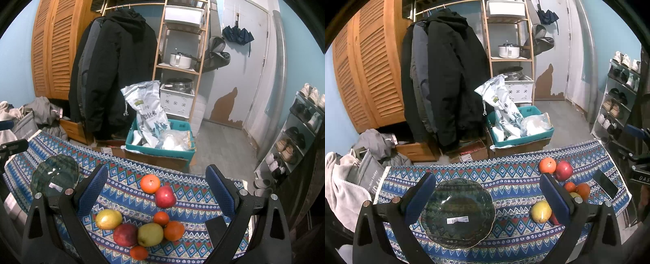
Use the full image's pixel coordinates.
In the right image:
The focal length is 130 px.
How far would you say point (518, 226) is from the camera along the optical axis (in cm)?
28.0

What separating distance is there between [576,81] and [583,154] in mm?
1526

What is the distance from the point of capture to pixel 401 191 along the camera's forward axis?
1.304 ft

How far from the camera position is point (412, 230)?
0.28 m

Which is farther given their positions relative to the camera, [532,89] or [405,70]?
[532,89]

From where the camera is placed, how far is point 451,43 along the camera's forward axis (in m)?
0.46

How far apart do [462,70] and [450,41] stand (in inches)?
6.61

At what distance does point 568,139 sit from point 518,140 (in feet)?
2.58

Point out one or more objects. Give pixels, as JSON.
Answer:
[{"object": "glass plate", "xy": [458, 211]}]

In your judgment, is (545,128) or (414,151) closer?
(545,128)

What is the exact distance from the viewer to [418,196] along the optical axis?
2.90 inches

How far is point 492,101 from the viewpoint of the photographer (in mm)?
576

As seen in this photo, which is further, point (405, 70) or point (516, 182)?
point (405, 70)

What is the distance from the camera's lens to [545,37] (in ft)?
1.97

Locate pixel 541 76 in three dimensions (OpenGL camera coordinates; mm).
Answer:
(756, 839, -1458)

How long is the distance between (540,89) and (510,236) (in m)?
1.79

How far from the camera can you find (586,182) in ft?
1.18

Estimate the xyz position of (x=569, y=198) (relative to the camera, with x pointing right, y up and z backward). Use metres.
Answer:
(0.056, -0.041, -0.063)
